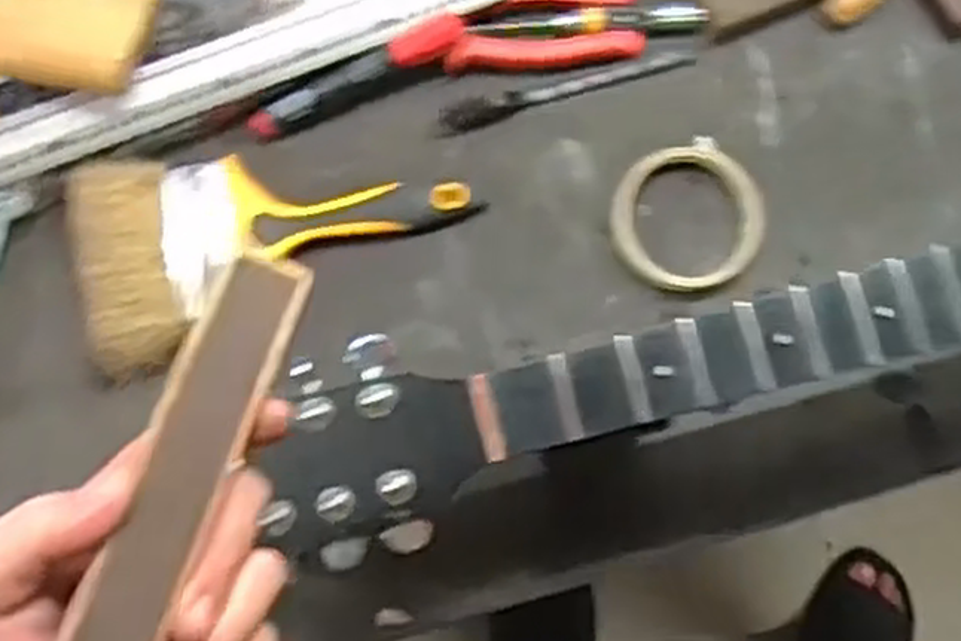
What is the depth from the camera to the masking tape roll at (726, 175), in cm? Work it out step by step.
Opposite edges: (608, 217), (766, 217)
Real size across the view ≈ 9.7 cm
Apparent size = 766 - 608 = 158 px
Focal length ≈ 1110 px
Depth = focal length * real size / apparent size = 1110 * 9.7 / 158 = 68.1 cm
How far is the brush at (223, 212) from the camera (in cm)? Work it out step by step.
Opposite edges: (94, 366), (468, 185)
Real size across the view ≈ 24.1 cm
Apparent size = sqrt((468 - 94)^2 + (366 - 185)^2) = 415 px
Depth = focal length * real size / apparent size = 1110 * 24.1 / 415 = 64.5 cm
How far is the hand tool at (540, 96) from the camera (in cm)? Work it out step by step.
Opposite edges: (439, 127), (690, 51)
Real size across the view ≈ 16.3 cm
Apparent size = sqrt((690 - 439)^2 + (127 - 51)^2) = 262 px
Depth = focal length * real size / apparent size = 1110 * 16.3 / 262 = 69.1 cm
